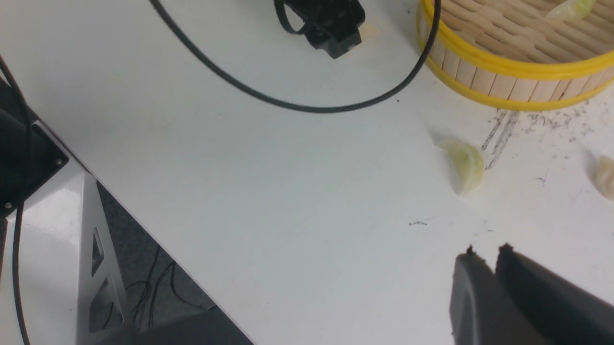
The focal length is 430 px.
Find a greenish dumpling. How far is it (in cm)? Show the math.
Position in the image: (465, 163)
Edge pixels: (454, 139), (476, 186)
Size in pixels = sqrt((476 - 454)^2 + (186 - 139)^2) = 52 px
True size: about 5.1 cm
Distance = focal length * true size / size in pixels = 430 * 5.1 / 52 = 42.2 cm
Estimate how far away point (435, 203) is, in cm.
41.9
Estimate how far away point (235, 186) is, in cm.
46.2
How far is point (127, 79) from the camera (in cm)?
54.8
